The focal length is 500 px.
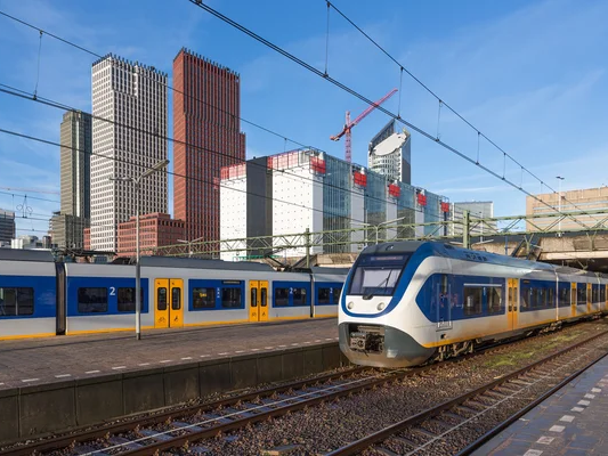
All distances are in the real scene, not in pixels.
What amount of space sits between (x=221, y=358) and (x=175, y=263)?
10.3 metres

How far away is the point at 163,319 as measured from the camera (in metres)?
21.0

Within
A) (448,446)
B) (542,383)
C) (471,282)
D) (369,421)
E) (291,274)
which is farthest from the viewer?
(291,274)

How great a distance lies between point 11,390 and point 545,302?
69.2 ft

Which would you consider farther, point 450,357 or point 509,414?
point 450,357

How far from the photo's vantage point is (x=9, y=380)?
34.7ft

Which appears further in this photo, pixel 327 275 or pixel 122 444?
pixel 327 275

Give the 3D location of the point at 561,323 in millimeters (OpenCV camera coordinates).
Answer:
(13364, 4948, 26201)

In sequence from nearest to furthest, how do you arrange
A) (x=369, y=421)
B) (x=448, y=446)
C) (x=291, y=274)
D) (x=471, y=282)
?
(x=448, y=446) → (x=369, y=421) → (x=471, y=282) → (x=291, y=274)

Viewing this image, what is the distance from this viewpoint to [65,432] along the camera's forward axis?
910 centimetres

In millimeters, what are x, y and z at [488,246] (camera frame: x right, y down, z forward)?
(15155, 1557, 41382)

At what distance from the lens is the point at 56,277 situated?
17.9 meters

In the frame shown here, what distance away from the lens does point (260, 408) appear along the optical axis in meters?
10.4

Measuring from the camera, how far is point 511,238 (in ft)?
174

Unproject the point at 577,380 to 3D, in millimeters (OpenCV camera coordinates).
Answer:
(6875, 3830, 12696)

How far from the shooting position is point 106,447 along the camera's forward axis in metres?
8.15

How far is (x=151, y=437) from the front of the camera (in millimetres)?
8443

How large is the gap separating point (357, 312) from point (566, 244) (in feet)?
102

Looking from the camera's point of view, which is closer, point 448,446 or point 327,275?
point 448,446

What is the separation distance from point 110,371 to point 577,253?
36.0 m

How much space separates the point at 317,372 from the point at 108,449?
7.70 m

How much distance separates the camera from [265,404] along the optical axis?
10825 millimetres

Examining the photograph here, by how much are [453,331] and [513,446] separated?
22.0ft
